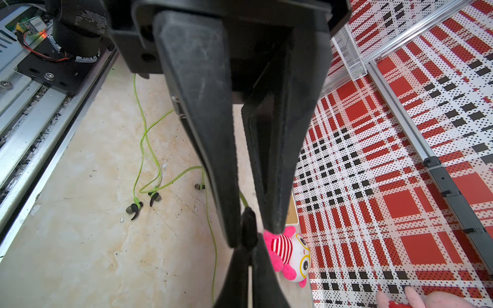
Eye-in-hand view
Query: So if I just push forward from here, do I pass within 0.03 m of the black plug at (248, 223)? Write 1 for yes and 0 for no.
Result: 1
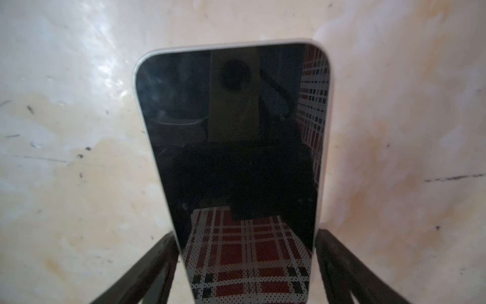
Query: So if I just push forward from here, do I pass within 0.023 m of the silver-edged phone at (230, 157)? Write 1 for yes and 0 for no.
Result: 0
